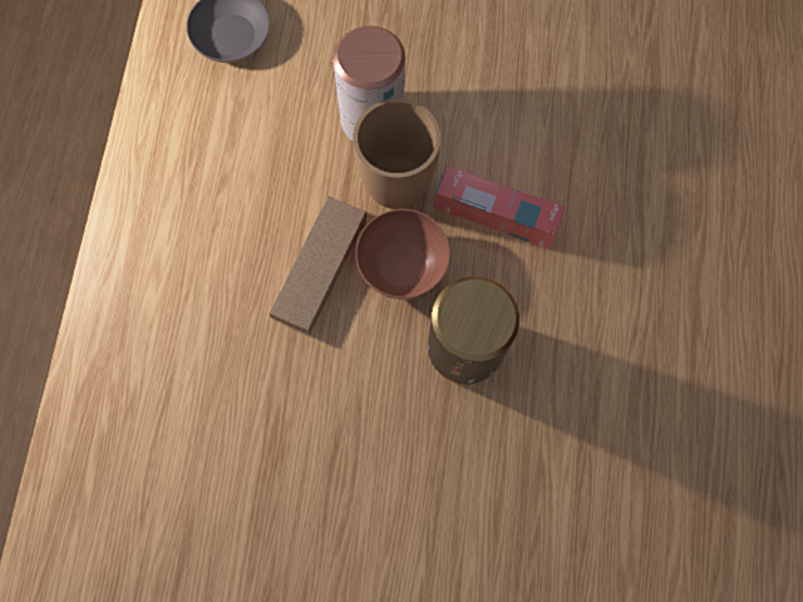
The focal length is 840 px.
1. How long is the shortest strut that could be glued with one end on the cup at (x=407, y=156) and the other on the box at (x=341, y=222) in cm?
1.6cm
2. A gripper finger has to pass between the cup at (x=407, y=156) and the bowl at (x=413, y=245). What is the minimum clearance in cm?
0.9cm
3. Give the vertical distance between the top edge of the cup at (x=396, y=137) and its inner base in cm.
9.2cm
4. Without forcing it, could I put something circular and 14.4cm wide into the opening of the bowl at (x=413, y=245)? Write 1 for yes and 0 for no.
0
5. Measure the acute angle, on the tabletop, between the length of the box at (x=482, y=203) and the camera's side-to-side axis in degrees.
21 degrees
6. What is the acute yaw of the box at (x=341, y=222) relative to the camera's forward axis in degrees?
22 degrees
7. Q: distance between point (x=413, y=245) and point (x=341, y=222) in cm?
7.4cm
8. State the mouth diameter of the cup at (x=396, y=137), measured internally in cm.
7.2cm
